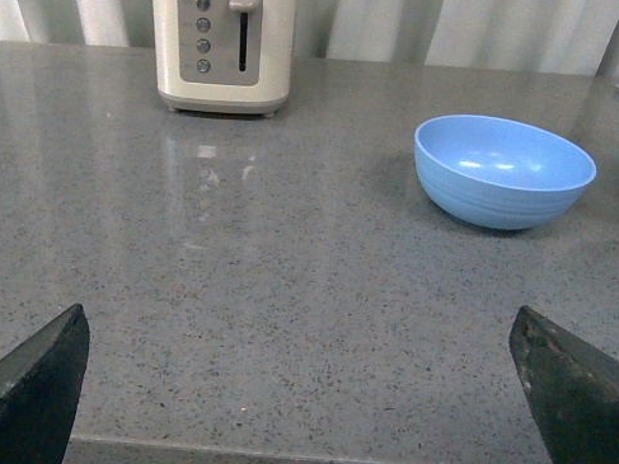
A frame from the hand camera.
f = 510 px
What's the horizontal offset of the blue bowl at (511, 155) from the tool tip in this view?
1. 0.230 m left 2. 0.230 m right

2

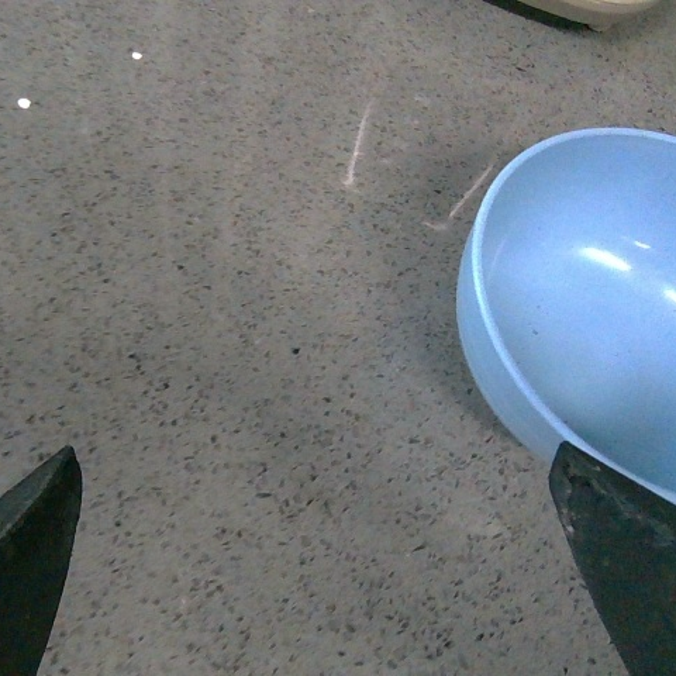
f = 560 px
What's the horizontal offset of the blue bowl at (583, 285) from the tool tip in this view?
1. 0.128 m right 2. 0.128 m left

1

